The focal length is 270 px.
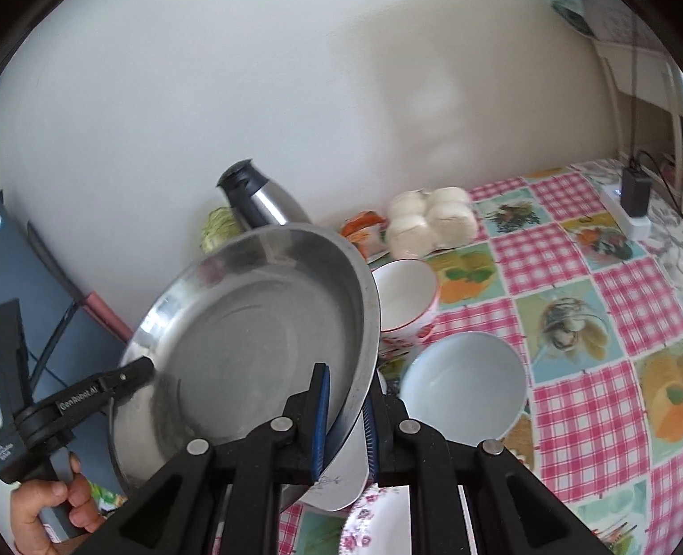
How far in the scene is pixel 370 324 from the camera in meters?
0.115

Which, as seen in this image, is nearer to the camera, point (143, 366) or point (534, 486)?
point (534, 486)

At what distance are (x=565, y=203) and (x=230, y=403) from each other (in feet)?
1.777

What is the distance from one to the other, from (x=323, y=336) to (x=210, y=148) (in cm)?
62.0

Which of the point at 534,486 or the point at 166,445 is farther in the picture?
the point at 166,445

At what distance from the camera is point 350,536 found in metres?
0.163

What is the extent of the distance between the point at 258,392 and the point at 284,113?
0.551m

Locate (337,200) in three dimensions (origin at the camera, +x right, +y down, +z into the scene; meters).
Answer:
(-0.009, -0.180, 0.627)

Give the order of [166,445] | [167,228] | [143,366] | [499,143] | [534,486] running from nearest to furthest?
[534,486], [166,445], [143,366], [499,143], [167,228]

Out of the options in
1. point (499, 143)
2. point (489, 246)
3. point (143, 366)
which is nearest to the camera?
point (143, 366)

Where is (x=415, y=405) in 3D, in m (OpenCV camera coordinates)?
(0.069, 0.117, 0.226)

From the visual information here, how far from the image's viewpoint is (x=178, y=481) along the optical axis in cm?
4.6

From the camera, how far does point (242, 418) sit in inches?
6.01

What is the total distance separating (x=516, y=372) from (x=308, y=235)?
0.666ft

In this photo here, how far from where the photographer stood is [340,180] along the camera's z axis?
0.592 m

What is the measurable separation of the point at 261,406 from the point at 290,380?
26 millimetres

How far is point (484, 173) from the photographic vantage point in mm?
509

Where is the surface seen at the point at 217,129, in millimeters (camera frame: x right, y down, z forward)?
(-291, -357, 533)

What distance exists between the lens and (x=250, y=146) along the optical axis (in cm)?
55.8

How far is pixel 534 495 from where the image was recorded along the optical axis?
0.122ft

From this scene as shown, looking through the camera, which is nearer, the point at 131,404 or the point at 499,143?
the point at 131,404

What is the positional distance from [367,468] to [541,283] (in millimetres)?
296

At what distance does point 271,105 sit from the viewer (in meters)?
0.490
